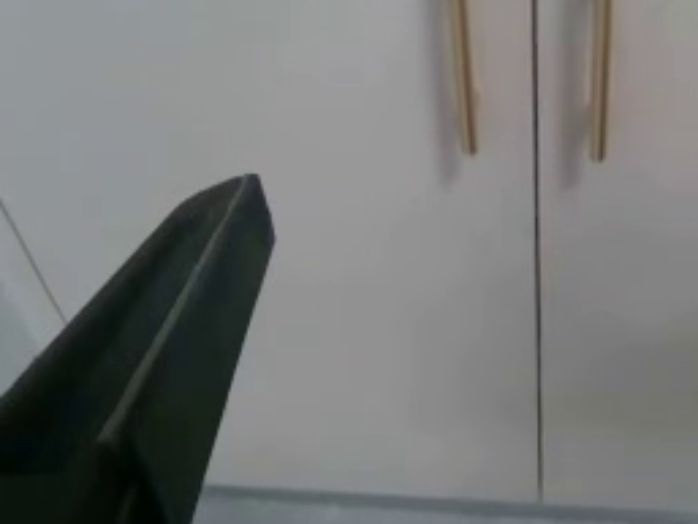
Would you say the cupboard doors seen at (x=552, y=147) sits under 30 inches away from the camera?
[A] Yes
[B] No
A
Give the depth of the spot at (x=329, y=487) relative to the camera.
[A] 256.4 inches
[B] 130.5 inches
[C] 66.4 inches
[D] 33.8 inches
D
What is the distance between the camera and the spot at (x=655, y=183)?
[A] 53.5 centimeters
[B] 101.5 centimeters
A
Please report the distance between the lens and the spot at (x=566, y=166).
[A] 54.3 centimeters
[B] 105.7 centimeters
A
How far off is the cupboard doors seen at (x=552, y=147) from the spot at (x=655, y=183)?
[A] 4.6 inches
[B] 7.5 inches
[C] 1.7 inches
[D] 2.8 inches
D
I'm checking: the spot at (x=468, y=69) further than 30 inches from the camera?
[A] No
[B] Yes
A
